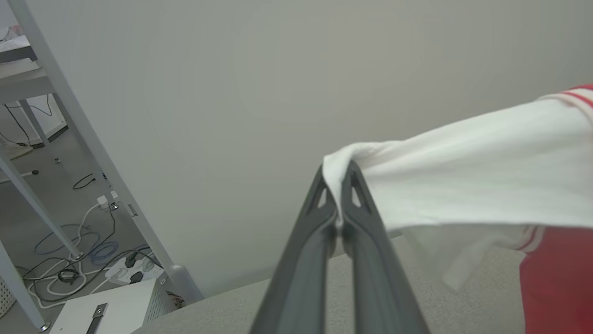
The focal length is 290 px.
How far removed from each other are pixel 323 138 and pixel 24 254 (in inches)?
59.27

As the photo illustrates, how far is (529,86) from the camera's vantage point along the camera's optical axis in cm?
61.2

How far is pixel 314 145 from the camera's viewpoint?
0.644 metres

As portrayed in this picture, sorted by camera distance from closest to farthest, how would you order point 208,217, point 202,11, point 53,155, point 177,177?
point 202,11
point 177,177
point 208,217
point 53,155

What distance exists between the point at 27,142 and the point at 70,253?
1511mm

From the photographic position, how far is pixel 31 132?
222.0 cm

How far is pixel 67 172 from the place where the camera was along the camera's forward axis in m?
2.016

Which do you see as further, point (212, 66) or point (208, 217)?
point (208, 217)

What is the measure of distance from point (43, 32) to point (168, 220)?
1.411 ft

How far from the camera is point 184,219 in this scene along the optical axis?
0.717 metres

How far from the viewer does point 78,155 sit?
7.198ft

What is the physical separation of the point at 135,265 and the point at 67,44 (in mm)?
863

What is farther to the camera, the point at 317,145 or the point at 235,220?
the point at 235,220

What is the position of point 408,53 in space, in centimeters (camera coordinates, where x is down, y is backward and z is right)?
(-23.0, -55.5, 22.5)

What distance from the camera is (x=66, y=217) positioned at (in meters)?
1.571

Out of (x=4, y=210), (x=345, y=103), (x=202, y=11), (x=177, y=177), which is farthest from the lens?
(x=4, y=210)

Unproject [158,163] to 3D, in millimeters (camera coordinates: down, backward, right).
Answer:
(-9, -634, -287)

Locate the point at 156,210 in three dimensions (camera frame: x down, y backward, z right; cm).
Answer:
(9.7, -69.8, -31.7)

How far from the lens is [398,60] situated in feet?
1.841

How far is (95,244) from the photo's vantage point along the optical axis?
1328mm

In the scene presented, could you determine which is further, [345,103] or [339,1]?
[345,103]

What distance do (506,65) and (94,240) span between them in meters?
1.644

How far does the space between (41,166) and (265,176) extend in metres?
2.281
